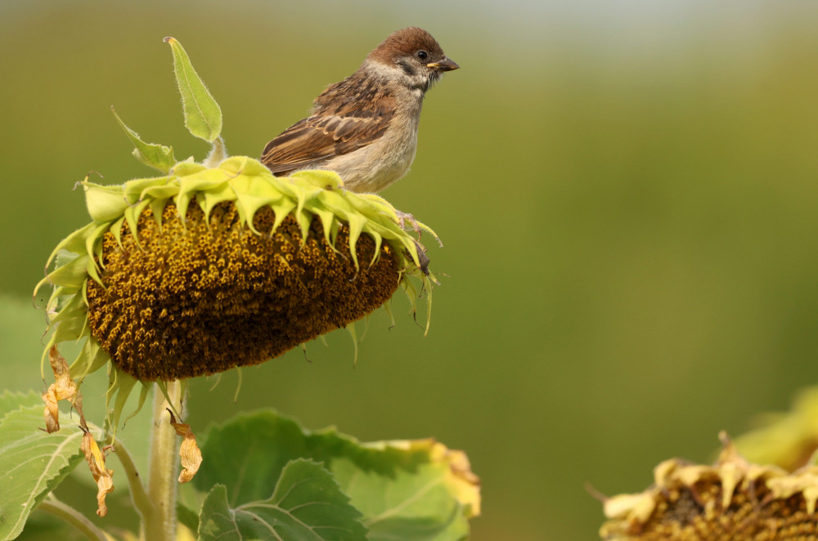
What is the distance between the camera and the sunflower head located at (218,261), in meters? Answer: 0.481 metres
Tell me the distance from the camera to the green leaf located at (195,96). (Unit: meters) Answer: 0.506 metres
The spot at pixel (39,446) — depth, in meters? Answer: 0.529 metres
